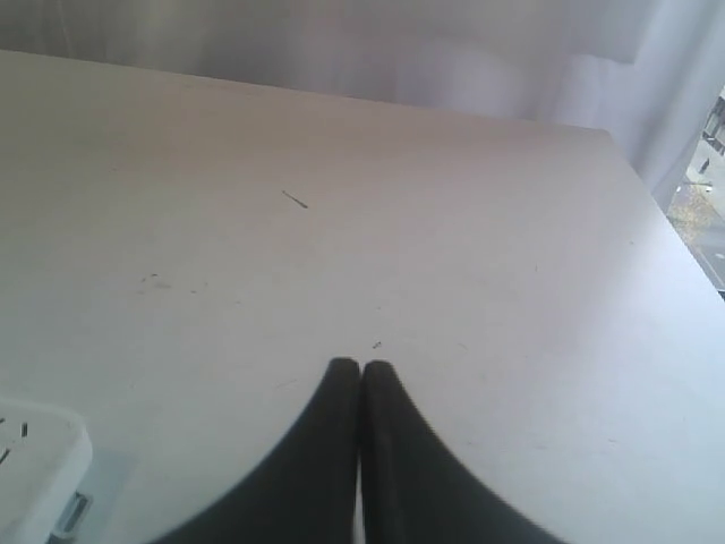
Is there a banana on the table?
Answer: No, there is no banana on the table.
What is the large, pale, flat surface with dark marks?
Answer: A table top.
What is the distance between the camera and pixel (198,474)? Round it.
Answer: about 28 cm
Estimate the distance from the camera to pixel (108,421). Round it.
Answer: about 30 cm
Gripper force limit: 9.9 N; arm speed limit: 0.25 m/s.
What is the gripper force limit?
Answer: The gripper force limit is 9.9 N.
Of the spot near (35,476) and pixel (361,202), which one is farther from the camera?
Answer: pixel (361,202)
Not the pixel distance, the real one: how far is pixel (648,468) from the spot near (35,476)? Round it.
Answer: about 30 cm
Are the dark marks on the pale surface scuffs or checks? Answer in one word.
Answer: Scuffs
